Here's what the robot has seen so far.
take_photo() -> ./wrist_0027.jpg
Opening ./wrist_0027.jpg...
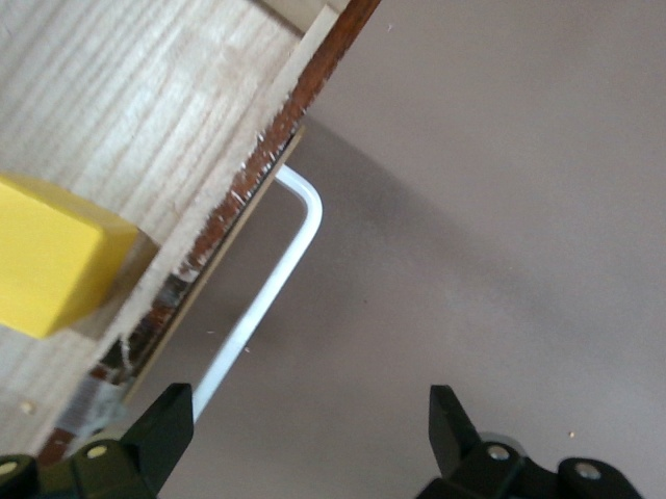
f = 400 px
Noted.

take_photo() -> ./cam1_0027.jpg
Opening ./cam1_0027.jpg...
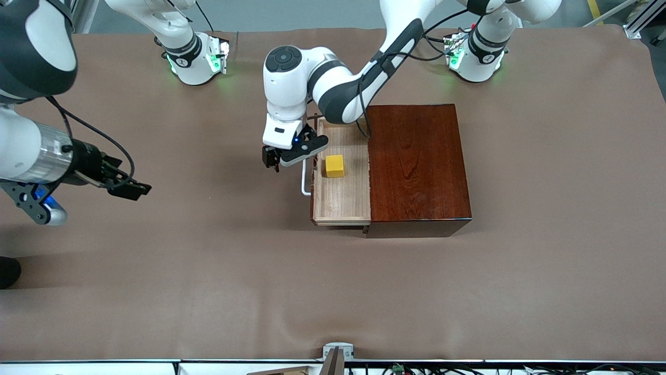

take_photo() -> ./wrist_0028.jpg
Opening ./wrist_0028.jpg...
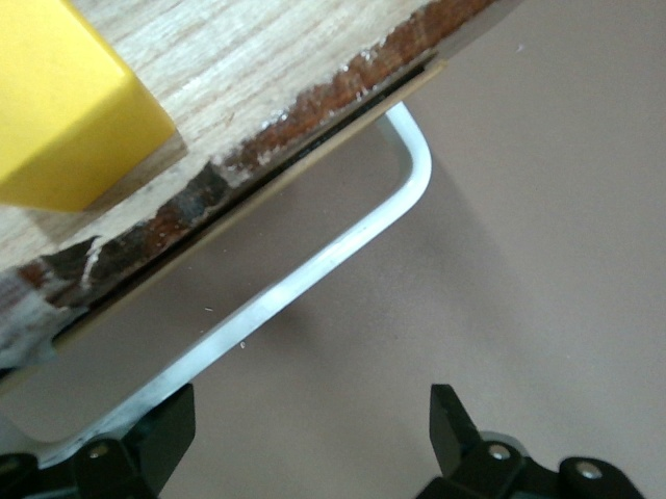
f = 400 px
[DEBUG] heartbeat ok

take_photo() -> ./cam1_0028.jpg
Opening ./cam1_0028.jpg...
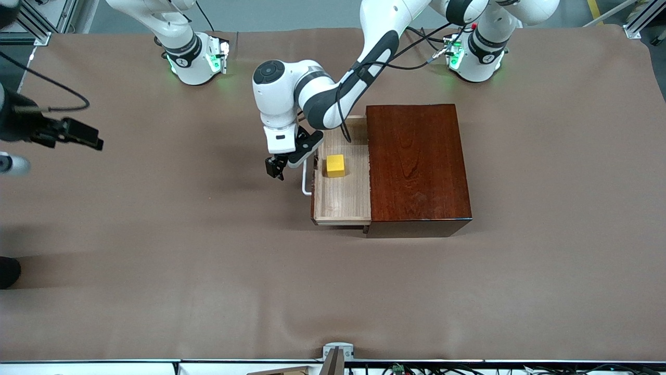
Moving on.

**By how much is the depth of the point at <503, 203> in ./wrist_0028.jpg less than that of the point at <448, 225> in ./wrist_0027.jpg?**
56 millimeters

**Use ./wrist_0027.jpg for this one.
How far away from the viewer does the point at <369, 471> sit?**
348 millimeters

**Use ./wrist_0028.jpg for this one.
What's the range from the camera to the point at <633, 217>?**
312 millimeters

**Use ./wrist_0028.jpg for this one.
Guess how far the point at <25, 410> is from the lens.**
248 millimeters

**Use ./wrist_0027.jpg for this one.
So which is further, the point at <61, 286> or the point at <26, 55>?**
the point at <26, 55>

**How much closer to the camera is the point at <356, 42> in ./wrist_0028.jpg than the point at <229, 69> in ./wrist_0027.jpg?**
50 millimeters

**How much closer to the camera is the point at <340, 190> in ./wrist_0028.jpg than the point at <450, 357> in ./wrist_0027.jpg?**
79 millimeters

